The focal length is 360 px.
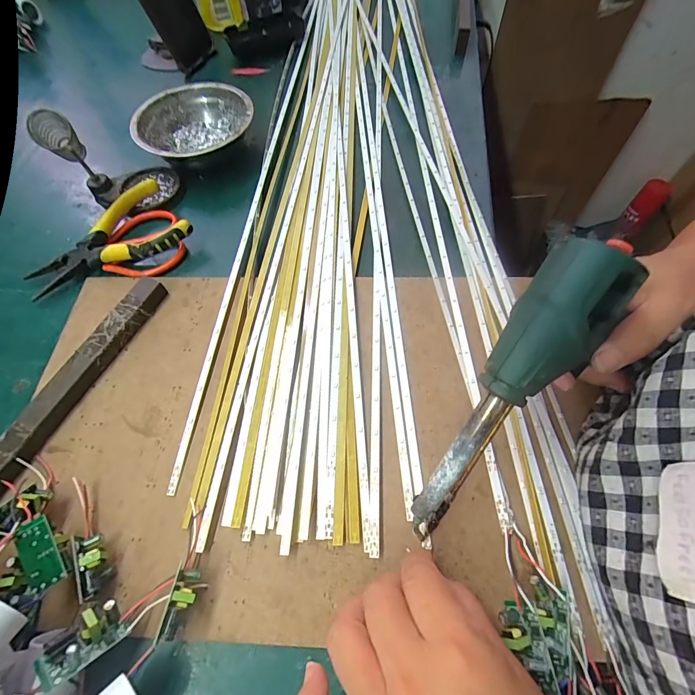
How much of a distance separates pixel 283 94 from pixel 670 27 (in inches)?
26.90

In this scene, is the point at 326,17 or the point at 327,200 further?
the point at 326,17

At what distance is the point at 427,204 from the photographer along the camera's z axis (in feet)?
1.193

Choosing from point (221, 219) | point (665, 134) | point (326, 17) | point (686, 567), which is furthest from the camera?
point (665, 134)

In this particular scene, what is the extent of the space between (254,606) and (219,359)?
0.170m

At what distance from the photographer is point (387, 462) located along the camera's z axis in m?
0.253

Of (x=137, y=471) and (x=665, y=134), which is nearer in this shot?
(x=137, y=471)

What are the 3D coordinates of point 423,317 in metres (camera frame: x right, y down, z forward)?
(0.064, -0.025, 0.305)

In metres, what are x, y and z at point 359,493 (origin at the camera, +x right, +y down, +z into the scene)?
(0.008, 0.097, 0.240)

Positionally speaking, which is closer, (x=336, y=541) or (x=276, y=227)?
(x=336, y=541)

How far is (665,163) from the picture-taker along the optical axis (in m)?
0.811

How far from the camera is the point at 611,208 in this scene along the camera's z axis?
905 millimetres

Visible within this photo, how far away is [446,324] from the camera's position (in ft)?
0.981

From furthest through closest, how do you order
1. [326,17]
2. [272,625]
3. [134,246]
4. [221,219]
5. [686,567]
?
[326,17]
[221,219]
[134,246]
[272,625]
[686,567]

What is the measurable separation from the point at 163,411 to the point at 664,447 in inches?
12.31

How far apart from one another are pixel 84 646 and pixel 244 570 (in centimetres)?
8.4

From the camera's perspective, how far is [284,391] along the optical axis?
0.272 m

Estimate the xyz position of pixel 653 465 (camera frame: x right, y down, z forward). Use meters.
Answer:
(0.154, 0.059, 0.182)

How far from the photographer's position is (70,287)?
330 millimetres

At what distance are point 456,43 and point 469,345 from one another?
398 mm

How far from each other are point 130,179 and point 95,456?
29.0 centimetres

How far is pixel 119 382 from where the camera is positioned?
0.288 metres

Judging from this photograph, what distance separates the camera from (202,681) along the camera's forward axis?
20.5cm
